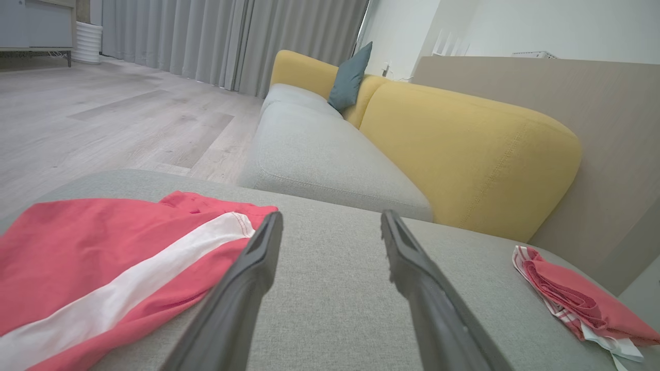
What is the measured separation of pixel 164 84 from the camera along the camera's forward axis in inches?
99.49

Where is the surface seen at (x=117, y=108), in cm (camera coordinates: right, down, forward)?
(-137.5, -57.3, 157.8)

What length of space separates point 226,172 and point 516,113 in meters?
1.187

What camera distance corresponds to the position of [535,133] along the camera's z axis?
0.627 metres

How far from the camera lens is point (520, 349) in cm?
28.0

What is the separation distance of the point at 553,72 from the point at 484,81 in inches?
12.87

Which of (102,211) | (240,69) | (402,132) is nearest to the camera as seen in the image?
(102,211)

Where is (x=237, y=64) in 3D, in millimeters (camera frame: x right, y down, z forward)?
(-1217, -1737, 3268)

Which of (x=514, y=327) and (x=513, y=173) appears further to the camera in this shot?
(x=513, y=173)

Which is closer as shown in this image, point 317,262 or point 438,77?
point 317,262

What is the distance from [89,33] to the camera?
2257 millimetres

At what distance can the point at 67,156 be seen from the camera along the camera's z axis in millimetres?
966

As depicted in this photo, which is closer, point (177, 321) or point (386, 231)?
point (386, 231)

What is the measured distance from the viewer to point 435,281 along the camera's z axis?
0.230ft

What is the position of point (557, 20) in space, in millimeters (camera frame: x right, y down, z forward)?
(1073, -835, 1118)

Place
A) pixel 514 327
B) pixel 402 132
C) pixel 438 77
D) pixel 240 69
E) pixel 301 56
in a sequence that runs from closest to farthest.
pixel 514 327 → pixel 402 132 → pixel 438 77 → pixel 301 56 → pixel 240 69

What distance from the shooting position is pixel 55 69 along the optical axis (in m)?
1.882

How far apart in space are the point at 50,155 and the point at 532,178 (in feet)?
5.488

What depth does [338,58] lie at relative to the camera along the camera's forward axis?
345.1cm

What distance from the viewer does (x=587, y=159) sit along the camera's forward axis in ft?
2.325

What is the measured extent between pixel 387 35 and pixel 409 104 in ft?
5.495

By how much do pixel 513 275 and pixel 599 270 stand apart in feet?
1.532

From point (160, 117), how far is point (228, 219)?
180.8cm
